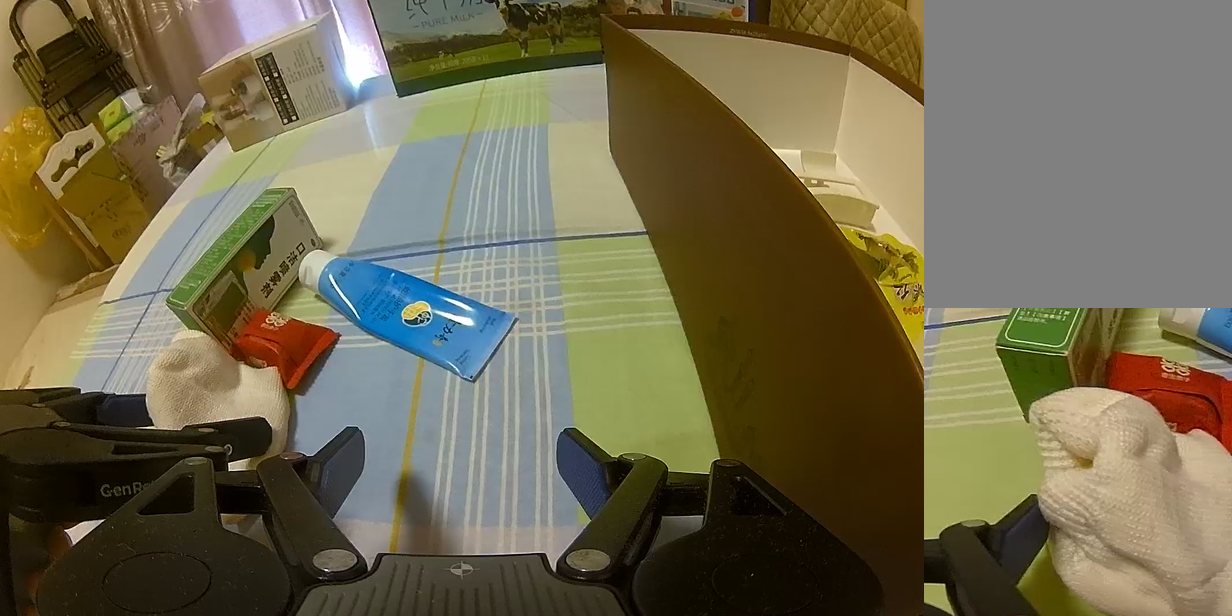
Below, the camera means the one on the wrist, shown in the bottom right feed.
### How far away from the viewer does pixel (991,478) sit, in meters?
0.192 m.

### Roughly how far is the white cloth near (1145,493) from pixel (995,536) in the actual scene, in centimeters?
4.4 cm.

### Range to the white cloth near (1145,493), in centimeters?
12.4 cm.

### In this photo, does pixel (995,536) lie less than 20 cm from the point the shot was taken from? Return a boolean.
True

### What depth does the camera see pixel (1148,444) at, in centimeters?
13.1 cm.

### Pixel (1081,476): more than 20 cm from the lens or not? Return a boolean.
False

